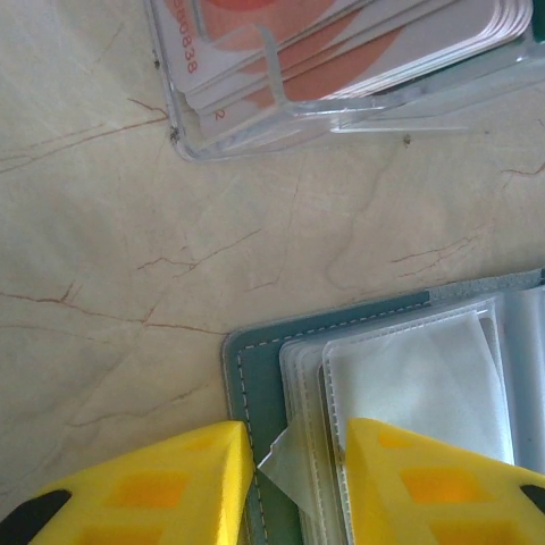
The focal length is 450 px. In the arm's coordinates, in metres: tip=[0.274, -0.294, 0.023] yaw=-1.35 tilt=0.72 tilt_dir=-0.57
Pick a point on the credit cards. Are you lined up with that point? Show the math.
Credit cards: at (363, 34)
Where the gripper would land if it went straight down: (289, 440)
Gap right in the image ≈ -0.007 m (measured parallel to the ground, though from here the point appears right of the landing spot)
Gap up in the image ≈ 0.069 m
Image right, in the arm's axes = (cos(yaw), sin(yaw)) = (cos(-1.35), sin(-1.35)) = (0.219, -0.976)
Image up, in the arm's axes = (-sin(yaw), cos(yaw)) = (0.976, 0.219)
Move = gap right × image right + gap up × image up = -0.007 × (0.219, -0.976) + 0.069 × (0.976, 0.219) = (0.066, 0.022) m
Target = tip + move = (0.274, -0.294) + (0.066, 0.022) = (0.340, -0.272) m
Distance to move = √(0.066² + 0.022²) = 0.070 m
Lined up (within 0.02 m)? 0.070 ≥ 0.02, so no
